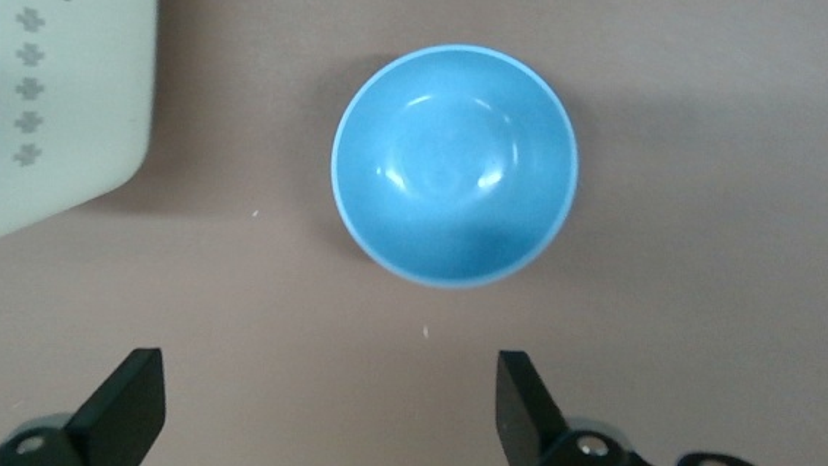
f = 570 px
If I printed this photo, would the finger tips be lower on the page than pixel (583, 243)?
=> Yes.
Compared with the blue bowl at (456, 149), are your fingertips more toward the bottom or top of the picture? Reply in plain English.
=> The fingertips are closer to the bottom edge than the blue bowl at (456, 149).
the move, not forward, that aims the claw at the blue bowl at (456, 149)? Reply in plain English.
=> The offset is 0.065 m right and 0.058 m up.
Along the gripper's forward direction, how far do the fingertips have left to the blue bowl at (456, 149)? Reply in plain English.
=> 0.187 m forward.
